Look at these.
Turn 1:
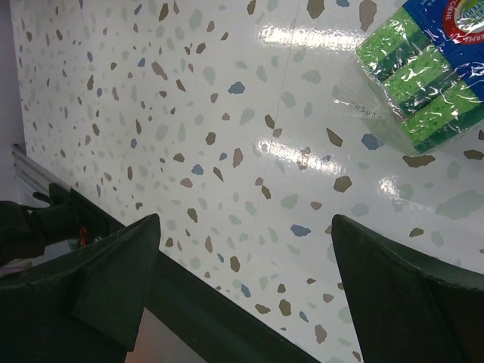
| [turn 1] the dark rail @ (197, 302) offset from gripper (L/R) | left 6.4 cm |
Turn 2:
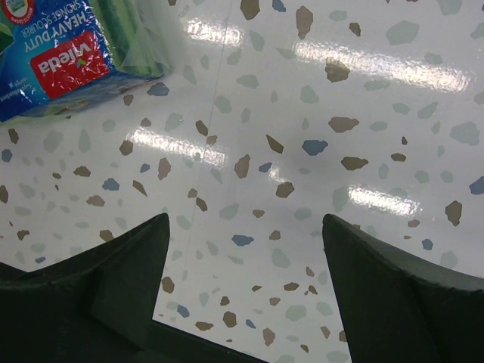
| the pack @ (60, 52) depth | 18.5 cm |
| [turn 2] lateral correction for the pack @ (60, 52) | left 11.7 cm |
